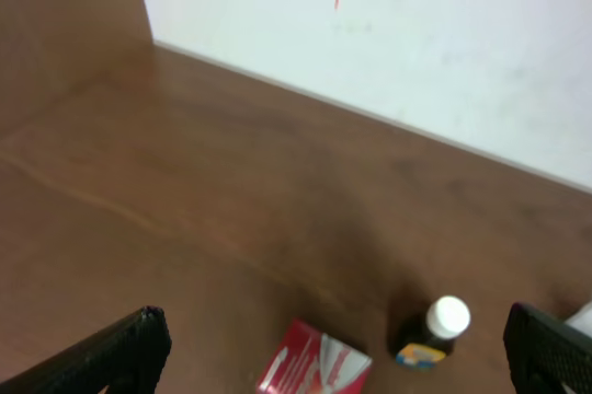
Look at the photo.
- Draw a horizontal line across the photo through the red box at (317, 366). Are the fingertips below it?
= no
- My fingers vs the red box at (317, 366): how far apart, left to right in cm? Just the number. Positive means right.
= -1.0
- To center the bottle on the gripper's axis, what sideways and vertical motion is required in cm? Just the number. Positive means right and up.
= 8.7, -16.6
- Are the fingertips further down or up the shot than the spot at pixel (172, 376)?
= up
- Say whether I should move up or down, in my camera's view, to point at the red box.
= down
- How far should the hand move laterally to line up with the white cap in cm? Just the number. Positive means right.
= 9.9
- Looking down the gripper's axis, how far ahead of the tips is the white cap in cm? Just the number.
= 14.6
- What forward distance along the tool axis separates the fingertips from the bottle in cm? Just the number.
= 15.2
